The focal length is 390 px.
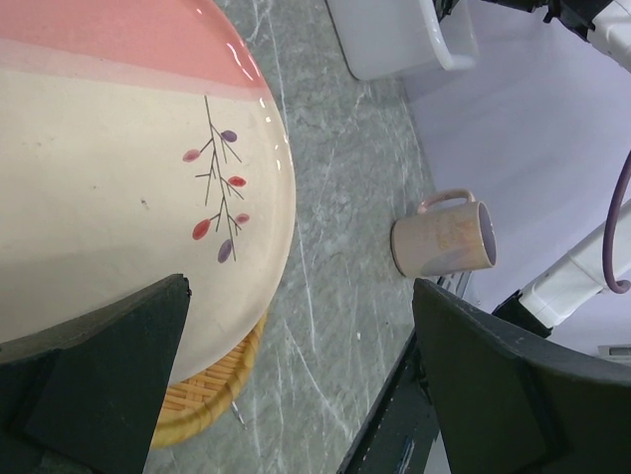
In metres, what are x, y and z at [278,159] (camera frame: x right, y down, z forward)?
(-0.025, -0.051, 0.260)

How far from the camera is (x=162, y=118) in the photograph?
0.631 ft

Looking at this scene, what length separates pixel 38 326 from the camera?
137mm

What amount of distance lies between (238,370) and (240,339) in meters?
0.019

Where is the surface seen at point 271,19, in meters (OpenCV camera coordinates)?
(-0.044, -0.218, 0.388)

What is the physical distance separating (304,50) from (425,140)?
1.246 ft

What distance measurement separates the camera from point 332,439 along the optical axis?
34.6cm

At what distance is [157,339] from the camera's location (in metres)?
0.120

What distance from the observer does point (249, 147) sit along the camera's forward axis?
24.1cm

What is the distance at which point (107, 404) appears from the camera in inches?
3.62

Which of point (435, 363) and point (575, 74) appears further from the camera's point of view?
point (575, 74)

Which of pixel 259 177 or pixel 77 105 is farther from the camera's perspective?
pixel 259 177

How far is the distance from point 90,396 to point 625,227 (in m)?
0.538

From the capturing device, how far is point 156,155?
18.7cm

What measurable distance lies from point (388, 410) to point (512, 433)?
39.4cm

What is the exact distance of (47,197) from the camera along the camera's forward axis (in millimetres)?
145

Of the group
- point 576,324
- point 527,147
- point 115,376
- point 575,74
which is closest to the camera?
point 115,376

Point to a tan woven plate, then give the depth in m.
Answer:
(212, 400), 0.199 m
